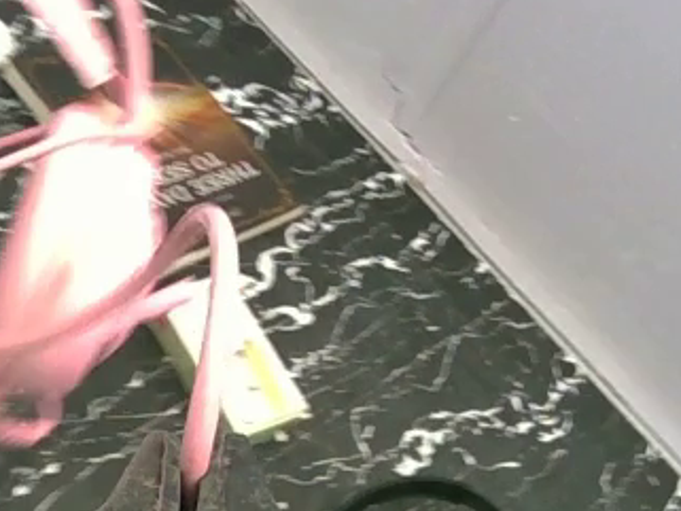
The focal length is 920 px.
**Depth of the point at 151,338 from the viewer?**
Roughly 61 cm.

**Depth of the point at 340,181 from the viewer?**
Roughly 77 cm.

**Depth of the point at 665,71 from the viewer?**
Roughly 66 cm.

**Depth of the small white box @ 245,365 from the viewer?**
Roughly 59 cm.

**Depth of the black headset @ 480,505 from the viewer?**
Roughly 62 cm.

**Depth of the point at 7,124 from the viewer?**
Roughly 67 cm.

